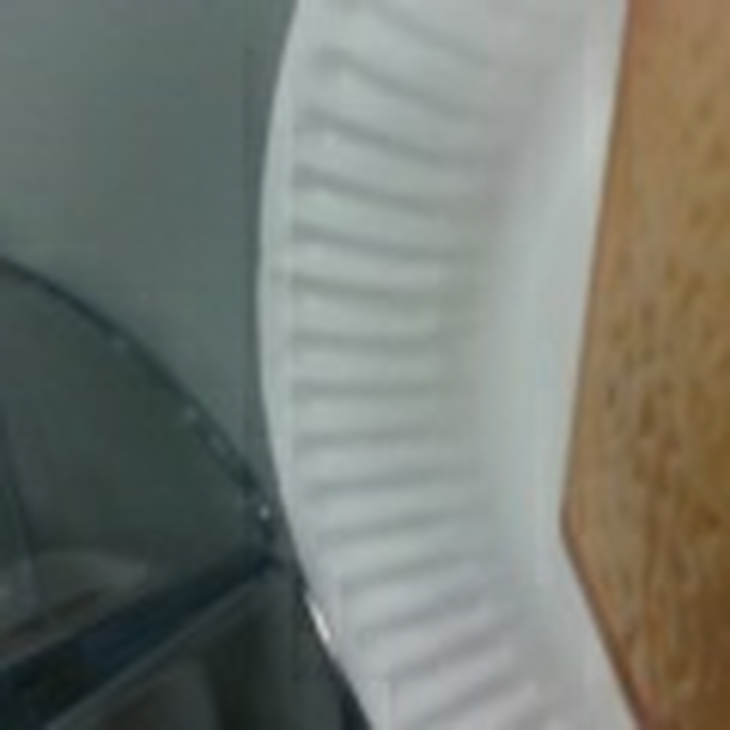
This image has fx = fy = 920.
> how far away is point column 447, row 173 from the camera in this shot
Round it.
~14 cm
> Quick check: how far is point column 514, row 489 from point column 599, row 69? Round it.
~7 cm
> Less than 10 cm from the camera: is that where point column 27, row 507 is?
Nope
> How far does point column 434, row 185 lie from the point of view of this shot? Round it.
~14 cm
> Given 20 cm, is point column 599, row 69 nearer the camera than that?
Yep
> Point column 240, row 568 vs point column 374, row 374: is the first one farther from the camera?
Yep
